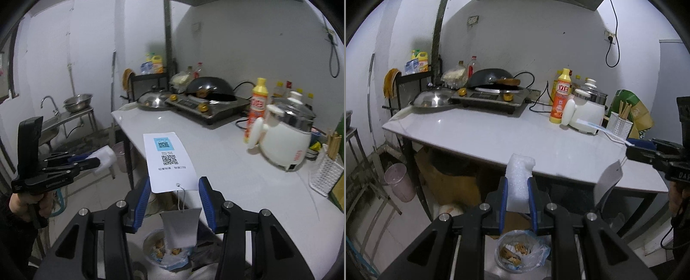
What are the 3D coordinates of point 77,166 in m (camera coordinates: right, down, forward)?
(-0.157, 0.036, 0.171)

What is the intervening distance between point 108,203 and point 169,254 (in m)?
0.73

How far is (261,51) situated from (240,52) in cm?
15.8

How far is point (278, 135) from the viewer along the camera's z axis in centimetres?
27.8

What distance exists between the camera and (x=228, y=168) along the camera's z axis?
33.4cm

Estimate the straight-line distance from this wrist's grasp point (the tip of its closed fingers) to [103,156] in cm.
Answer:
16.4

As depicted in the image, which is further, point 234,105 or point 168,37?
point 168,37

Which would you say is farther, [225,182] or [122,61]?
[122,61]

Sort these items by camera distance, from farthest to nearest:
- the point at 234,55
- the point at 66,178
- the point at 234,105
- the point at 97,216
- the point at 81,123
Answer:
the point at 81,123 > the point at 234,55 > the point at 234,105 > the point at 66,178 > the point at 97,216

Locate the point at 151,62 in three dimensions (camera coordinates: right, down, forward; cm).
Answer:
(-20.2, -73.7, 100.9)

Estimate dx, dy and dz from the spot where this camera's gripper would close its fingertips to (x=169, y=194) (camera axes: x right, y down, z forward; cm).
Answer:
(-2.8, 28.1, 66.6)

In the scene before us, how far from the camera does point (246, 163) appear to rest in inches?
13.51

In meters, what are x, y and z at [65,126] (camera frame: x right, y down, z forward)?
(-1.339, -0.215, 1.210)

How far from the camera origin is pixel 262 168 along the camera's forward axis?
12.62 inches

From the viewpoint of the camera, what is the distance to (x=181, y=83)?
0.83 metres

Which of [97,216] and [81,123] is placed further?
[81,123]

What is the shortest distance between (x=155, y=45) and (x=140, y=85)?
0.46m

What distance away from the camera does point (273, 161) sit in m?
0.32

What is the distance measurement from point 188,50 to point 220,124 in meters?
0.82

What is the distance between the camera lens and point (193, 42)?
33.72 inches

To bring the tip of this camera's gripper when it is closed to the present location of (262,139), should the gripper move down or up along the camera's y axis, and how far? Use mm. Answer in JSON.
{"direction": "up", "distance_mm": 53}

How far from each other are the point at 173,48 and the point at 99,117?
3.902 feet

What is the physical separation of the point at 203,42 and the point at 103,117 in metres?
1.40

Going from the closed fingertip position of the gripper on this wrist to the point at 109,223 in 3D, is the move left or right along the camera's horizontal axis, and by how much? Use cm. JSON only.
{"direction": "left", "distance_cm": 3.6}

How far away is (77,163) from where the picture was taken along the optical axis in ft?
0.57

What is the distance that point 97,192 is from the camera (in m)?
1.08

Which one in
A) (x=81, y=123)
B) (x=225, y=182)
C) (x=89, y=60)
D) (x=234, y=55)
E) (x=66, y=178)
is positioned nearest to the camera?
(x=66, y=178)
